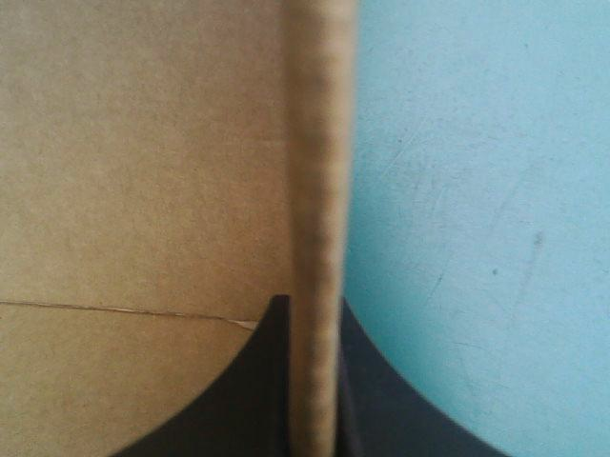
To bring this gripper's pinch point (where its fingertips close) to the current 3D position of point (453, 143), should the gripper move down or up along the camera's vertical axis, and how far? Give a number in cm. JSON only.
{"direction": "up", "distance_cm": 7.9}

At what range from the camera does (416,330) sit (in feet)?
1.101

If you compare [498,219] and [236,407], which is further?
[498,219]

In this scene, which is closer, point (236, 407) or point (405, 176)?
point (236, 407)

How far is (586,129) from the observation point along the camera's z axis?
1.104ft

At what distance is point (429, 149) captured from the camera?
1.161 ft

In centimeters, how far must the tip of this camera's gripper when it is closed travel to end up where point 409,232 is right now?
23.8

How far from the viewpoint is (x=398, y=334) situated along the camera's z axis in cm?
33.7

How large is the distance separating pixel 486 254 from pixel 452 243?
0.024 meters

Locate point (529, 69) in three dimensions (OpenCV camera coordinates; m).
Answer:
(0.166, -0.100, 0.350)

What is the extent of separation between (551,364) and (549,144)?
15.2 centimetres

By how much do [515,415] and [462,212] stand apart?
0.458 feet

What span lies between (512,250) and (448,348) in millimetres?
82

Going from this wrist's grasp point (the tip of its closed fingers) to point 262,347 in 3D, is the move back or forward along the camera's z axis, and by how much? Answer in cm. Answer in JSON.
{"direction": "back", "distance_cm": 3.1}

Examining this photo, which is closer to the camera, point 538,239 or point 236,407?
point 236,407

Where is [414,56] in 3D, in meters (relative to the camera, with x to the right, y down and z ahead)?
(0.085, -0.116, 0.366)

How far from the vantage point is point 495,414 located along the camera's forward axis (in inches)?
12.53

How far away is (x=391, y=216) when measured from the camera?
351 mm

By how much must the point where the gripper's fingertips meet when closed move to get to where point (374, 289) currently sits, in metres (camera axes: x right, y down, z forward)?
(0.050, 0.029, 0.222)

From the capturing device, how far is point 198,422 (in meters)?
0.067

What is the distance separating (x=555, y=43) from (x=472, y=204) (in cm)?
13.4

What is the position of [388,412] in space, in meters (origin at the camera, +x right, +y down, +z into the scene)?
(0.013, 0.031, 0.070)

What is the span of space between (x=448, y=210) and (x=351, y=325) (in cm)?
26.4

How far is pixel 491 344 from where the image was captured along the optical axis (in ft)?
1.069

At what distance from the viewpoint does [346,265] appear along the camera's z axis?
13.82 inches
